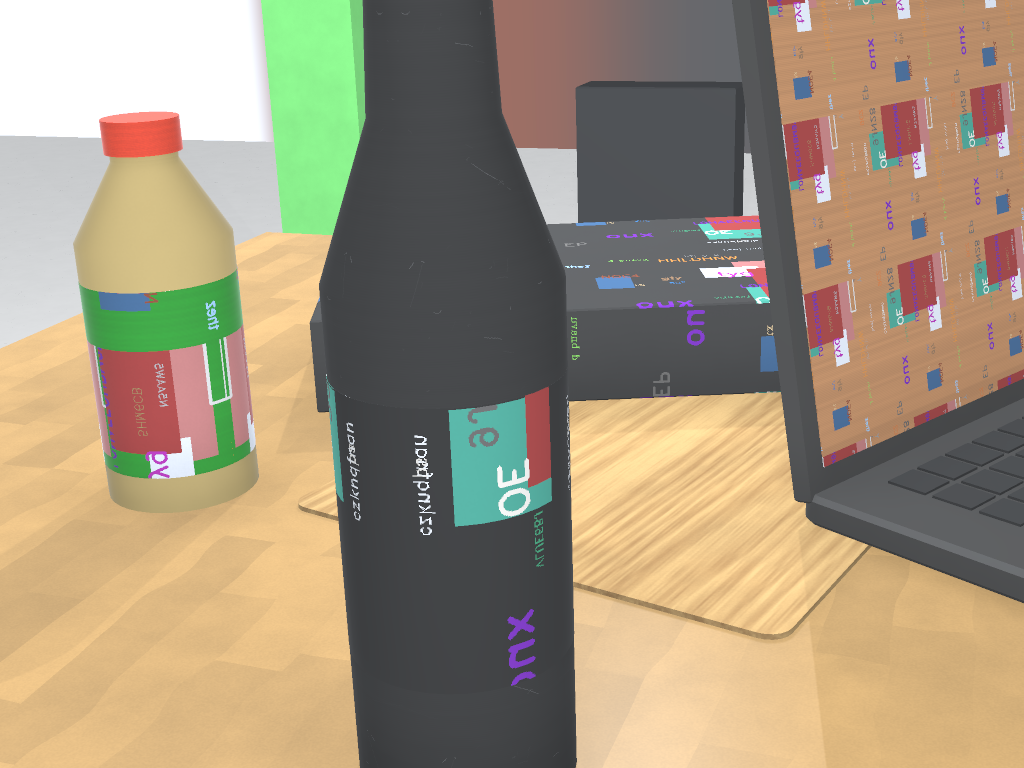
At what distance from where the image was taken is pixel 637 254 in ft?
2.356

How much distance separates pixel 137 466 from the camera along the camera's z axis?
1.746ft

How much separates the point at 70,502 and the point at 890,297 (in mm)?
340

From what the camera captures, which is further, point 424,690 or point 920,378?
point 920,378

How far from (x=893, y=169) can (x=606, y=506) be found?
171 millimetres

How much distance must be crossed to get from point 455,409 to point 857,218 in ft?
0.837

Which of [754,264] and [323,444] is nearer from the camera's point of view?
[323,444]

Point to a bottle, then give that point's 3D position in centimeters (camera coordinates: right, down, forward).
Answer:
[164, 326], at (-13.3, -2.2, 51.2)

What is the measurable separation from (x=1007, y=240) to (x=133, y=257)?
360 millimetres

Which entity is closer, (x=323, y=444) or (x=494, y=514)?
(x=494, y=514)

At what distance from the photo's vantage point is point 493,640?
1.074ft

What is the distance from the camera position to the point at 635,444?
583mm

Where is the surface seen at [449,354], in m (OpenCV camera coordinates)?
(-0.014, -0.007, 0.302)

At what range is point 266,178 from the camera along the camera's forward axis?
493.6 centimetres

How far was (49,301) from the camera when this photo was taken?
3.392m

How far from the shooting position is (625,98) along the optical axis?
3.684 meters

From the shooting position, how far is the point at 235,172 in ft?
16.665

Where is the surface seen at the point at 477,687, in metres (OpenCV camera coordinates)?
(-0.009, 0.075, 0.331)
